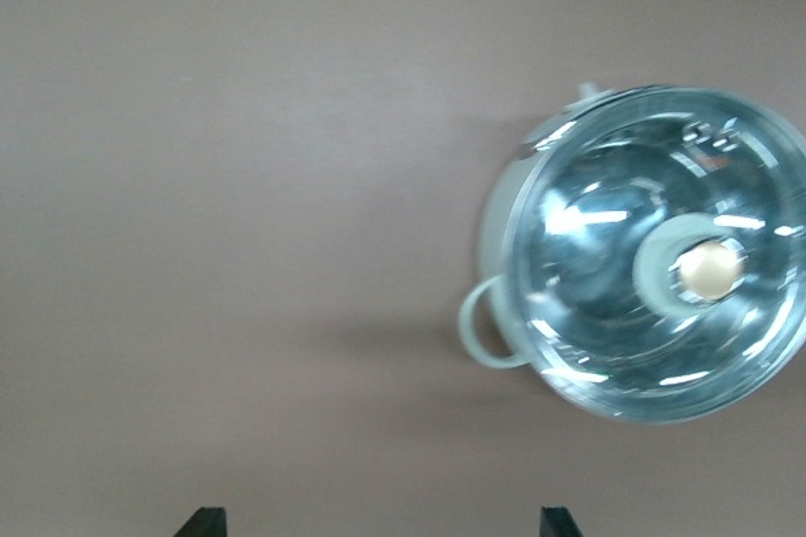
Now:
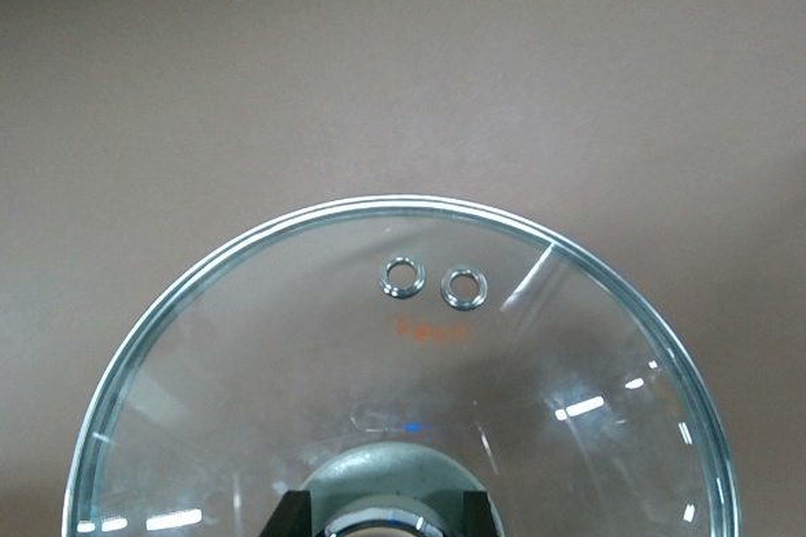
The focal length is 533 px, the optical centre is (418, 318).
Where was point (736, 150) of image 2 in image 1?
[410, 102]
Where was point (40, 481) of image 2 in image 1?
out of view
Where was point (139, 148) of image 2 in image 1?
out of view
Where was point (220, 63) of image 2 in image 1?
out of view
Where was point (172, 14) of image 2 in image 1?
out of view
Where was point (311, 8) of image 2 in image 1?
out of view
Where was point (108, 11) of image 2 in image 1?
out of view
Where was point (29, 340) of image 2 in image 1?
out of view
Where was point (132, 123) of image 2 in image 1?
out of view
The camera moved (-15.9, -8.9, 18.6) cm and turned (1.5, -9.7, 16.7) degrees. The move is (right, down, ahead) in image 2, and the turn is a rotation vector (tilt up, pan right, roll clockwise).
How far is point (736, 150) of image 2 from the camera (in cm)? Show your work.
In image 1: (410, 102)
Lens distortion: small
Corrected for the turn = (410, 102) rotated by (-1.5, 9.7, -16.7) degrees = (440, 116)
Disparity in x = 440 - 736 = -296 px
Pixels from centre = 440 - 418 = 22 px
Depth = (focal length * move right - pixels from centre * move ahead) / disparity = (533 * (-15.9) - 22 * 18.6) / (-296) = (-8474.7 - 409.2) / (-296) = -8883.9 / (-296) = 30.0 cm
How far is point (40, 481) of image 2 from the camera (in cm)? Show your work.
In image 1: out of view, so can't triangulate
Estimated depth ~ 37.4 cm
